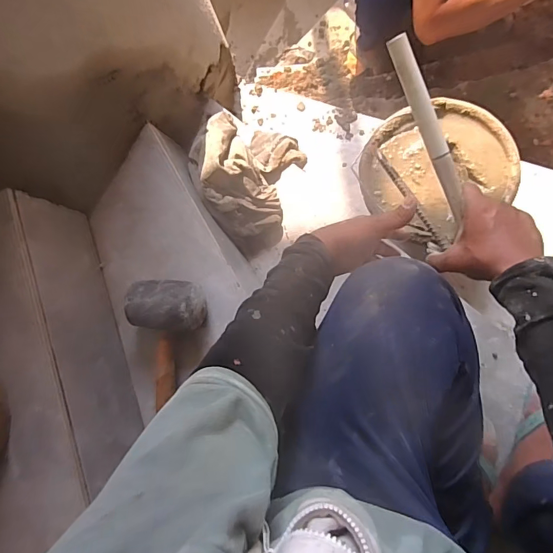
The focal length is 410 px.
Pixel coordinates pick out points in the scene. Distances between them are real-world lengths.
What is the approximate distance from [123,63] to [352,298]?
0.432 metres

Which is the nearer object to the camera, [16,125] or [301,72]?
[16,125]

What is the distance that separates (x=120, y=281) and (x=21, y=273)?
0.151 metres

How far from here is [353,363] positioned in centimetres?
42.6

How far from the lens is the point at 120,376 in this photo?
0.588 metres

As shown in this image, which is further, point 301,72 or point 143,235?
point 301,72

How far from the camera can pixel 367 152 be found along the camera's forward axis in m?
0.732

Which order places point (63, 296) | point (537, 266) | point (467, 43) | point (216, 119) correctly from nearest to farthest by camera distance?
point (537, 266), point (63, 296), point (216, 119), point (467, 43)

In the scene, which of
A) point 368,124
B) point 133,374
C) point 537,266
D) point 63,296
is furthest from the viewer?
point 368,124

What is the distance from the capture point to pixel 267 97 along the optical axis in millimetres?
939

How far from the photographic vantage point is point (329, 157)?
932 millimetres

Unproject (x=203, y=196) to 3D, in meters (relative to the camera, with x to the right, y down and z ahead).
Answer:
(-0.119, -0.130, 0.670)

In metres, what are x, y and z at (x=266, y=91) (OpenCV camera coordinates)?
(-0.023, -0.424, 0.941)

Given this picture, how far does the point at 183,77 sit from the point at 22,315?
451 mm

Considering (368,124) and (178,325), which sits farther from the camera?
(368,124)

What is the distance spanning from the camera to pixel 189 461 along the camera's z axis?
0.905 ft

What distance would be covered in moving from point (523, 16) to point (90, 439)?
1.560 m

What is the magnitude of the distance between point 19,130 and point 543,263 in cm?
59.4

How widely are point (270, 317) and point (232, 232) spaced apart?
0.335 metres

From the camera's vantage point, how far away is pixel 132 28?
1.772 ft

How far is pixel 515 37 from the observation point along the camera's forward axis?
1232 mm

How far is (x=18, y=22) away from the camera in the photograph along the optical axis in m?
0.416

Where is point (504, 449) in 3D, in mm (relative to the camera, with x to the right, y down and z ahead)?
(361, 274, 650)
